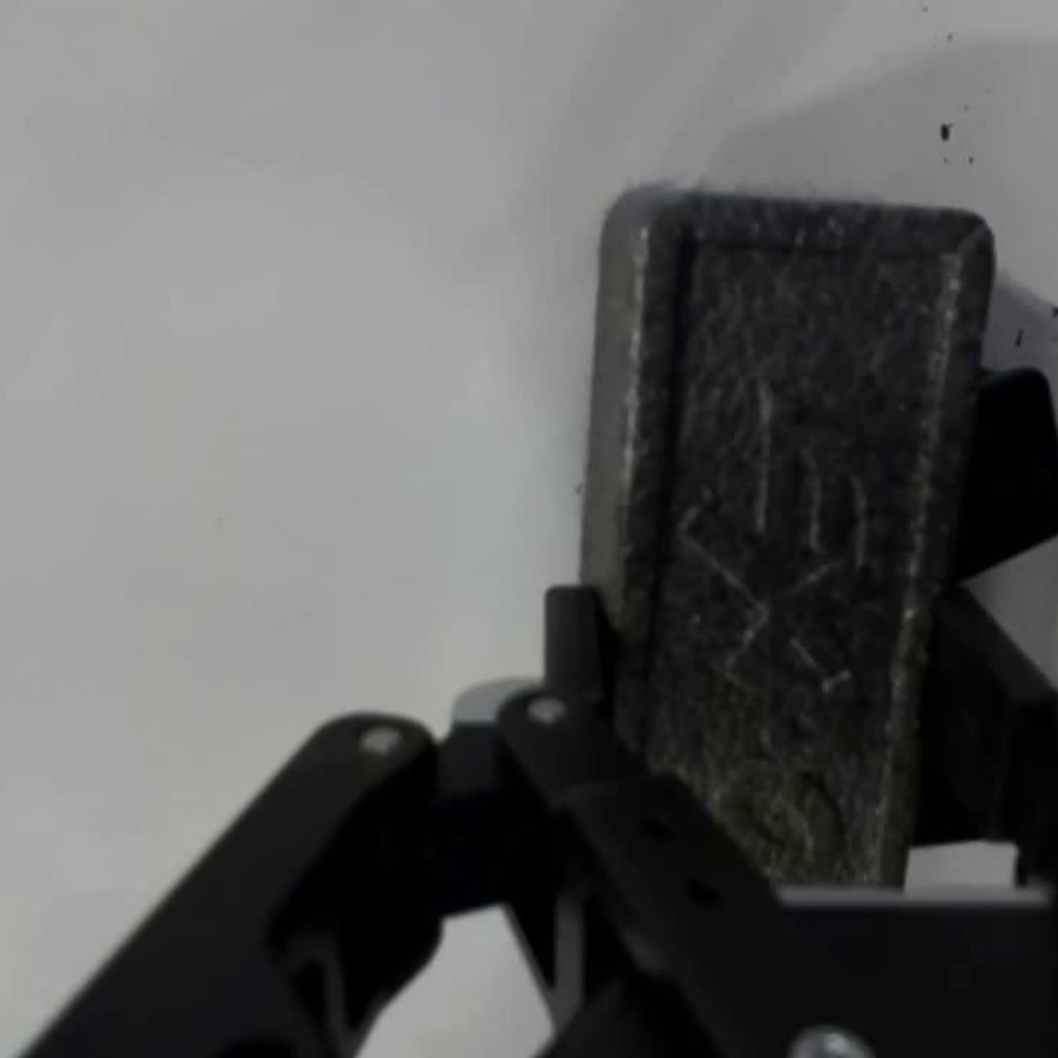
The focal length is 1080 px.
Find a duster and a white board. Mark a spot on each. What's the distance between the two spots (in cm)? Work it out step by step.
Duster: at (810, 412), depth ≈ 15.5 cm
White board: at (119, 369), depth ≈ 15.9 cm
Difference in the image plane ≈ 10.1 cm
Depth difference = 15.9 - 15.5 = 0.4 cm
Distance = sqrt(difference in the image plane^2 + depth difference^2) = sqrt(10.1^2 + 0.4^2) = 10.1 cm
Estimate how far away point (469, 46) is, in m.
0.172
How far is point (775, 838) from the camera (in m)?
0.166
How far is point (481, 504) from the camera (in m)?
0.179
